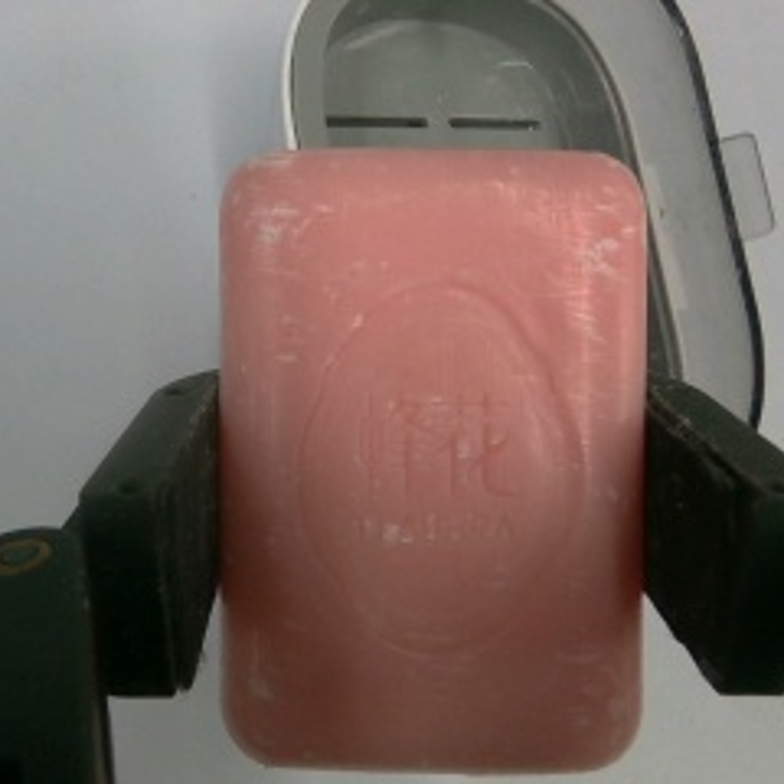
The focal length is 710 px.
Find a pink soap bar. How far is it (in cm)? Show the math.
Position in the image: (436, 269)
Edge pixels: (223, 460), (641, 460)
Apparent span = 641 - 223 = 418 px
Physical span ≈ 4.7 cm
Distance = focal length · physical span / apparent span = 710 · 4.7 / 418 = 8.0 cm
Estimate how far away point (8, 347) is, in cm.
17.3
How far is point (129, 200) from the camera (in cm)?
18.0
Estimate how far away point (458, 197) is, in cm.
7.7
